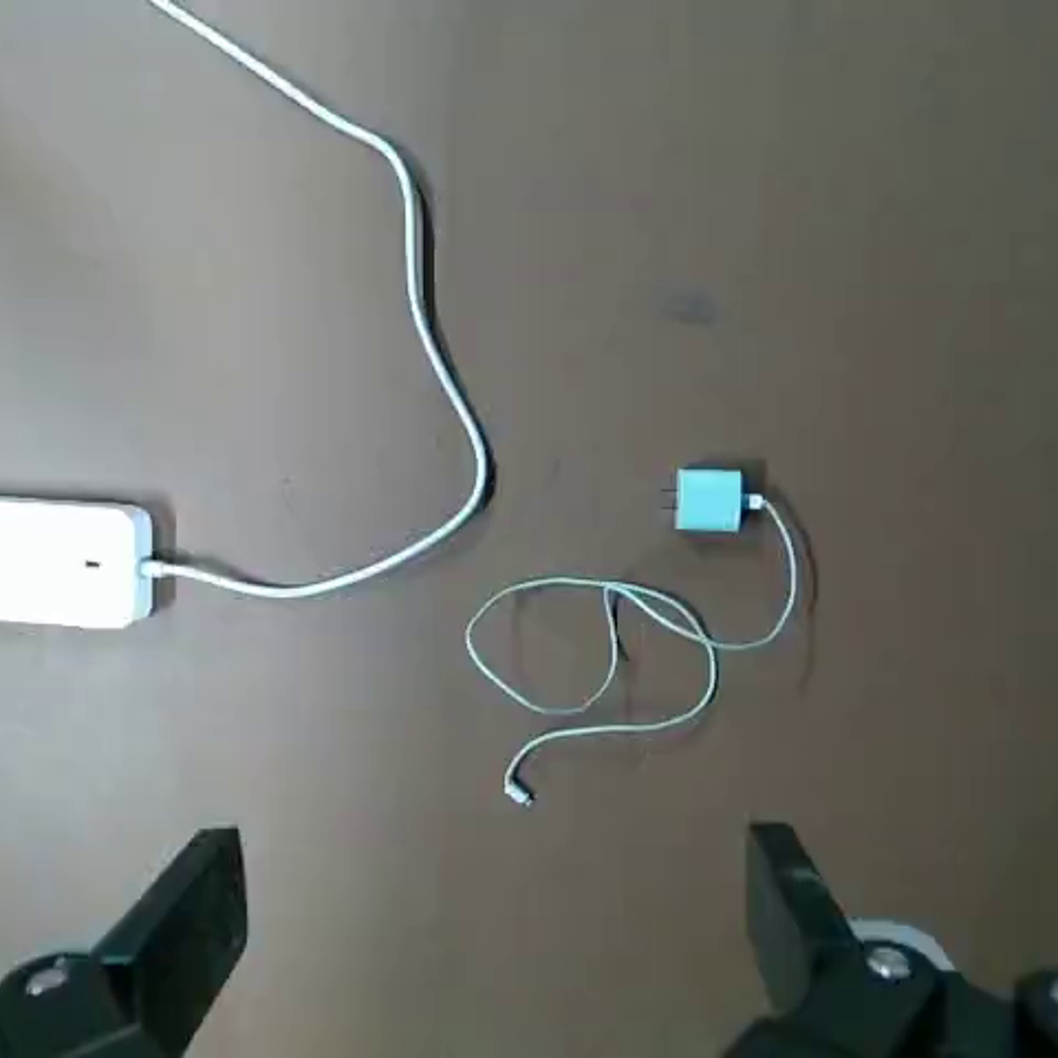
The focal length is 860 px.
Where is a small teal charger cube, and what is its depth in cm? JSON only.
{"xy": [710, 494], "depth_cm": 58.9}
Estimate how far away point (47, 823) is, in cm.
66.1
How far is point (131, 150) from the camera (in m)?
0.60
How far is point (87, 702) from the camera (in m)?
0.65
